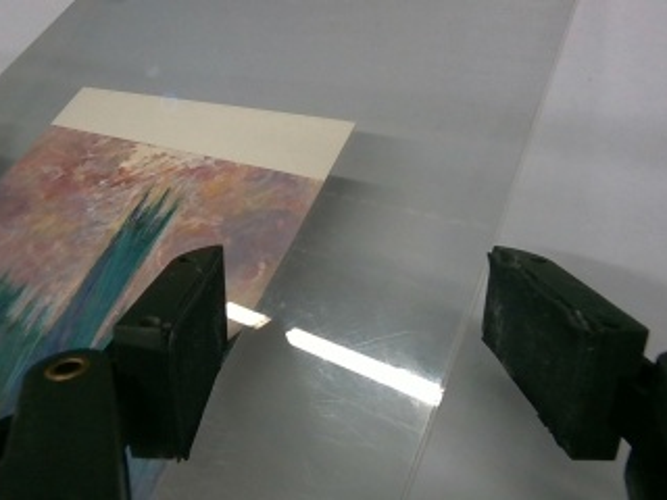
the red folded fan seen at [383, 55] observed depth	Not in this picture
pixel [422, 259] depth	13.8 cm
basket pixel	Not visible
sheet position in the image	[378, 209]
